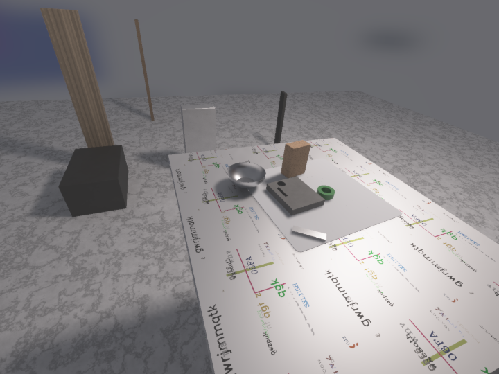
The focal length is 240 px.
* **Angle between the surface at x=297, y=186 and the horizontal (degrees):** 0
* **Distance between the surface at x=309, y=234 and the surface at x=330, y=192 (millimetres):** 202
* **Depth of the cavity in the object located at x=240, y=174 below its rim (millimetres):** 42
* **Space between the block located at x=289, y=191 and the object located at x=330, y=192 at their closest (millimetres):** 13
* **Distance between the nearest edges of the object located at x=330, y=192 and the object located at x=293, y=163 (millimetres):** 103
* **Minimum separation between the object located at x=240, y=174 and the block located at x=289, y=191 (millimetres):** 15
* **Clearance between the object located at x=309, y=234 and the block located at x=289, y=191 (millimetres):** 48
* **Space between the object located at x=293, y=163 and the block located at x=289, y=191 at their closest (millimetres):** 24
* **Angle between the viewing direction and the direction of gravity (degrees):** 55
